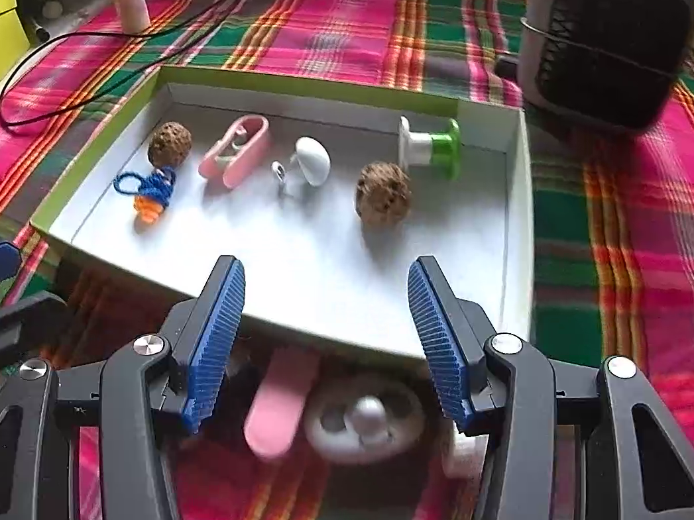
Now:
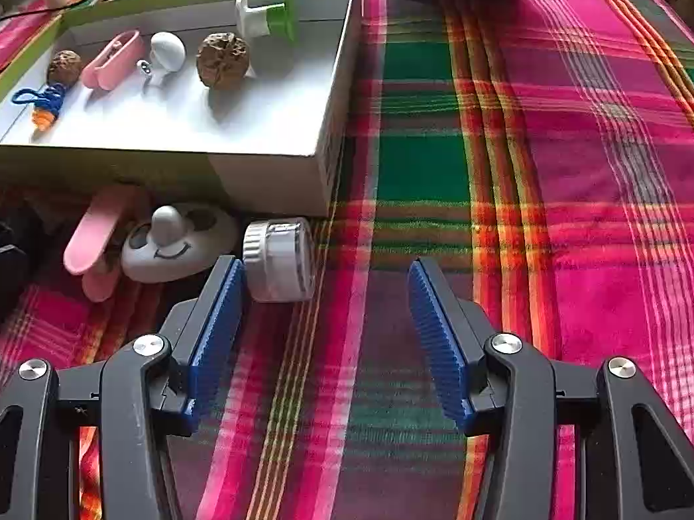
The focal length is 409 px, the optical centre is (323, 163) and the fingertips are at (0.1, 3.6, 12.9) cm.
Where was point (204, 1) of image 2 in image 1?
[345, 99]
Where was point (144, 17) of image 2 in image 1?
[269, 98]
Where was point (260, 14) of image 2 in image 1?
[425, 144]
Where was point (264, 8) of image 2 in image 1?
[427, 136]
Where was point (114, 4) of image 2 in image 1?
[227, 69]
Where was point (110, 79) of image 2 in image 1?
[236, 178]
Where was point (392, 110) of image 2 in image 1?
[545, 279]
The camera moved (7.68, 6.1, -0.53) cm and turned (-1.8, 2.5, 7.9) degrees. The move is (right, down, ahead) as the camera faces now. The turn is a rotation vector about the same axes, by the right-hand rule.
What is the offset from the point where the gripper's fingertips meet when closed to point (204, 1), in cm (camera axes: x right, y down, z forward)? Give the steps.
Same point in image 1: (345, 99)
Lens distortion: too large to triangulate
Depth by eye ≈ 24.7 cm
Right of the camera ≈ -7.8 cm
Down from the camera ≈ -10.7 cm
Offset = (right, down, depth) - fingertips = (-7.8, -10.7, 24.7) - (0.1, 3.6, 12.9) = (-7.9, -14.3, 11.8) cm
Between the fingers? no
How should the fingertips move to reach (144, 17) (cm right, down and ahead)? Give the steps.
Same point in image 1: (269, 98)
Lens distortion: too large to triangulate
Depth by eye ≈ 26.1 cm
Right of the camera ≈ -12.8 cm
Down from the camera ≈ -10.5 cm
Offset = (right, down, depth) - fingertips = (-12.8, -10.5, 26.1) - (0.1, 3.6, 12.9) = (-12.9, -14.1, 13.2) cm
Between the fingers? no
